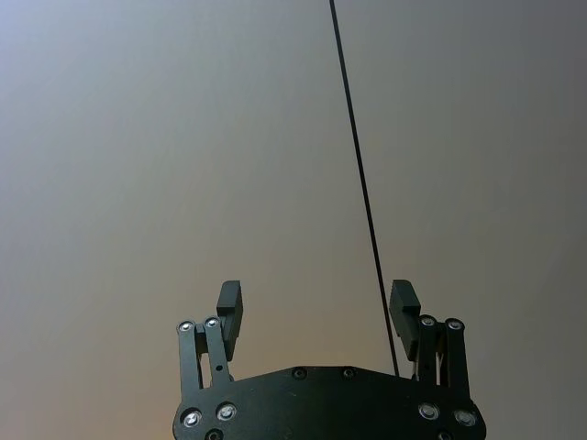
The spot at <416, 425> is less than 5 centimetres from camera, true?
No.

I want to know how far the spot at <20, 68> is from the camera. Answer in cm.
35.7

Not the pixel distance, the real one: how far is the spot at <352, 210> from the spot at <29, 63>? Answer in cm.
35.3

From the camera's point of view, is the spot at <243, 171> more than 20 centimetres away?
Yes.

